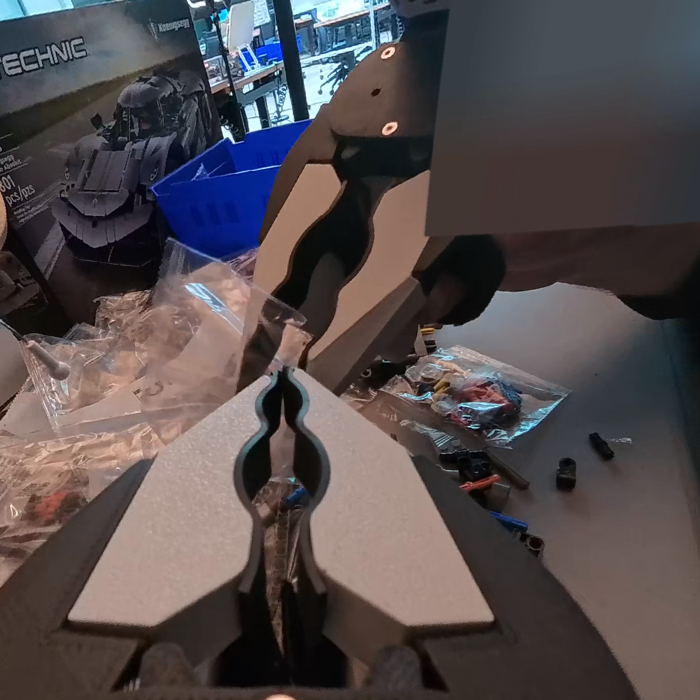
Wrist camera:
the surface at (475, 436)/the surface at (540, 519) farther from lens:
The surface at (475, 436).
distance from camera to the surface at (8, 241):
39.1cm.
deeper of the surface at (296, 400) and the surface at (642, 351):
The surface at (642, 351).
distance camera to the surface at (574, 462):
24.2cm.
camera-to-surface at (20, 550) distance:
21.2cm.
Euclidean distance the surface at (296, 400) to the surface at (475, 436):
18.2cm.
